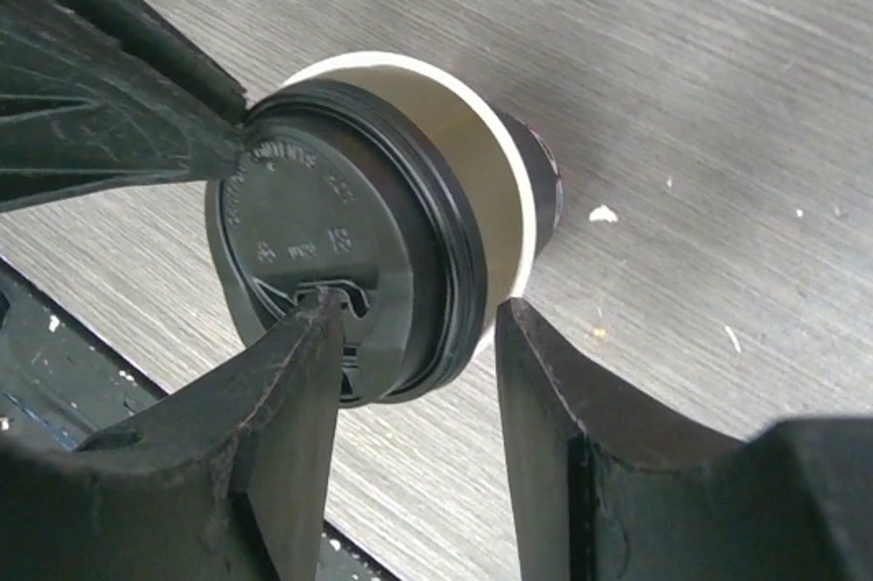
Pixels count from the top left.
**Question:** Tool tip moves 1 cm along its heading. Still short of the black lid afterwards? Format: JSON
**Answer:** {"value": true}

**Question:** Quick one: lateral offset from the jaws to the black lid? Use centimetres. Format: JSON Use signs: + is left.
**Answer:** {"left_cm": 1.8}

